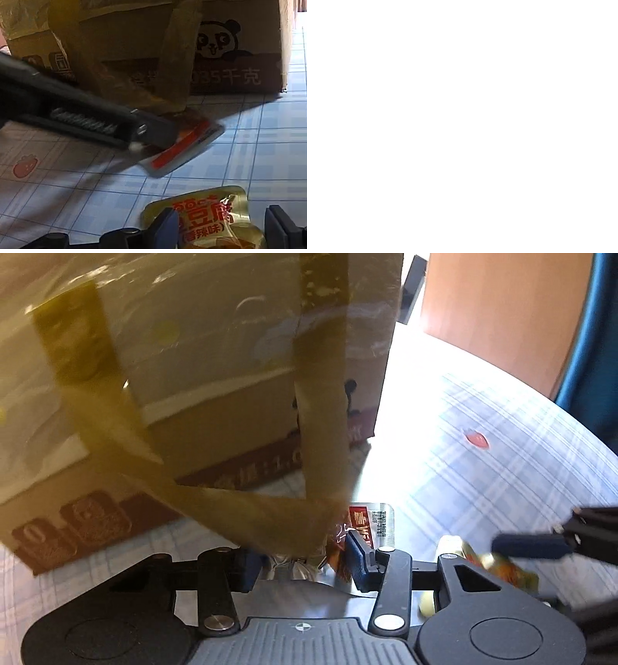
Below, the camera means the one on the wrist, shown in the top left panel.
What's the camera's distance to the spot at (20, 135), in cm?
31.8 cm

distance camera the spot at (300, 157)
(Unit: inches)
7.5 in

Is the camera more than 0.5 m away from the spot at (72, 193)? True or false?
False

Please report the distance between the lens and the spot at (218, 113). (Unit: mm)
255 mm

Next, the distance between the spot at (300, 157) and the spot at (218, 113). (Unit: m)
0.081 m

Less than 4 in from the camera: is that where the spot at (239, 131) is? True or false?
False

